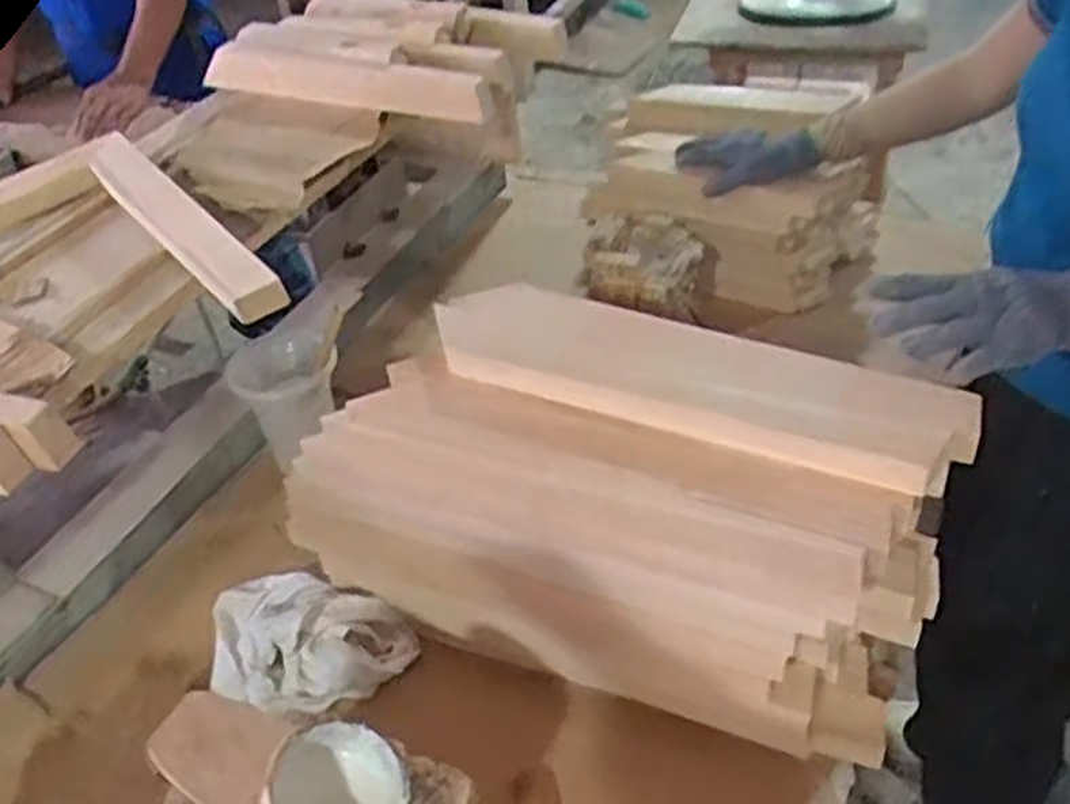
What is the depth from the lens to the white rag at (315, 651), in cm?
87.8
